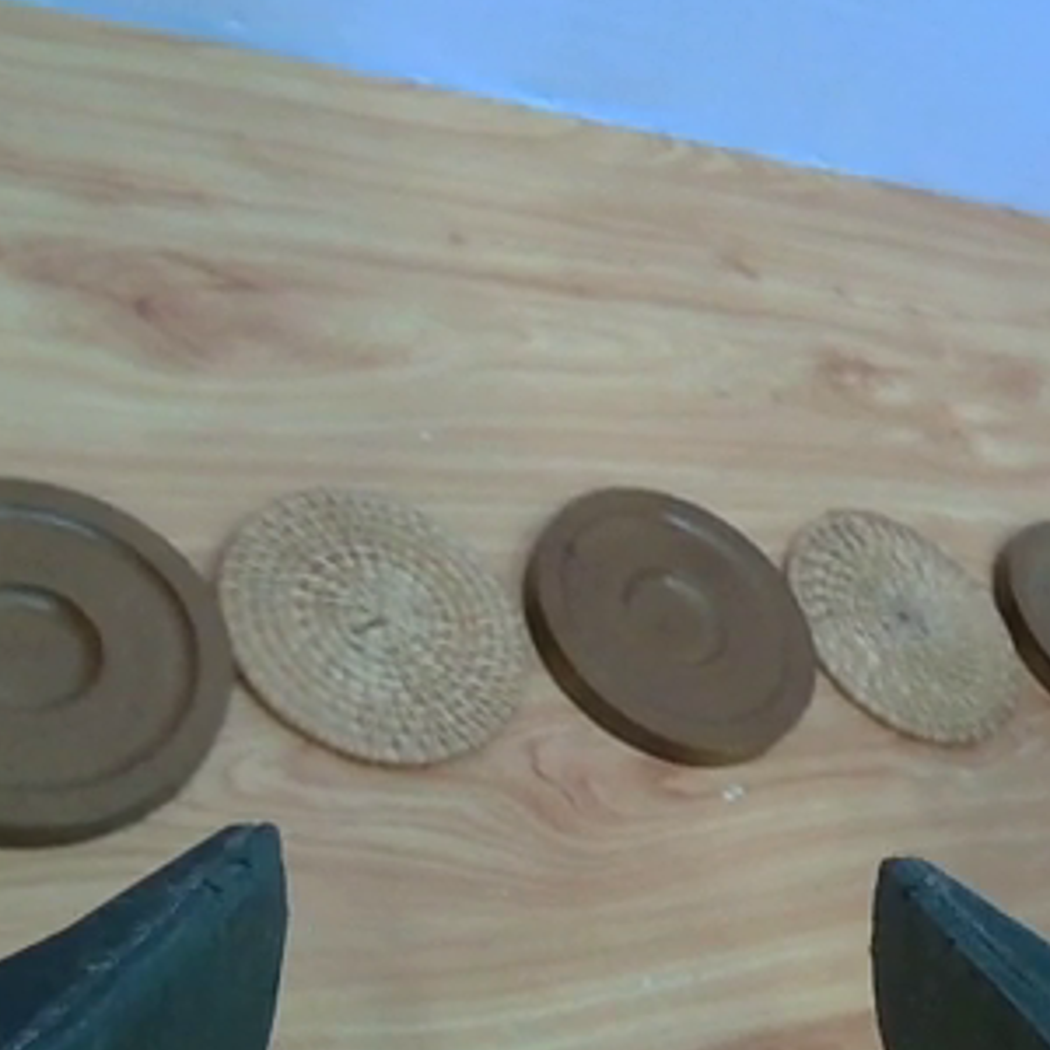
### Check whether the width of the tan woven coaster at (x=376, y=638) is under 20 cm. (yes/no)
Yes

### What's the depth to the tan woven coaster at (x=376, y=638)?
41.5 cm

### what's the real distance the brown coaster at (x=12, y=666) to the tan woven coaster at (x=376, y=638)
10.5 cm

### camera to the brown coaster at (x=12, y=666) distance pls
35.4 cm

